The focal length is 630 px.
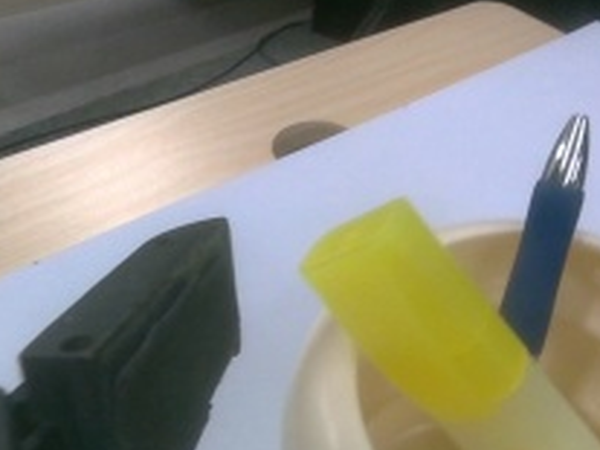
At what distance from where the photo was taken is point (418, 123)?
340 mm

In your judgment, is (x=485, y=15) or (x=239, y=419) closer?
(x=239, y=419)

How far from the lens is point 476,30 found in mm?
466

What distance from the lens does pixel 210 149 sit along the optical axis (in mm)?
360

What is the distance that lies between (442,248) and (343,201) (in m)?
0.19

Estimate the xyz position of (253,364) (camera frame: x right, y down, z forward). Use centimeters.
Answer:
(-1.5, 5.0, 23.4)

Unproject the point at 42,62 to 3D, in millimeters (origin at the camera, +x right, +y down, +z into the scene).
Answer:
(-609, -394, 1654)

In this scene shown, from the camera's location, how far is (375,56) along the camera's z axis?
17.15 inches

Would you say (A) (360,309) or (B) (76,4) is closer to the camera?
(A) (360,309)

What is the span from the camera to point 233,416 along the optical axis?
21.9 cm

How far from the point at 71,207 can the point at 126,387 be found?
0.28m

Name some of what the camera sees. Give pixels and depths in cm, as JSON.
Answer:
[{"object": "blue pen", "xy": [543, 256], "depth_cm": 13.2}, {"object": "yellow highlighter", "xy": [421, 323], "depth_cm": 10.6}]

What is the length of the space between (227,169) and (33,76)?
1.42 metres

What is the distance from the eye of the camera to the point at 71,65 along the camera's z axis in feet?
5.42

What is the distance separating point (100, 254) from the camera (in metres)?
0.27

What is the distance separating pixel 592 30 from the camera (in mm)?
424

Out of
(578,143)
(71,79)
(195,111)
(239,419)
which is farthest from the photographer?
(71,79)

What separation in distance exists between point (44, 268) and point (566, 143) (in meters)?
0.21
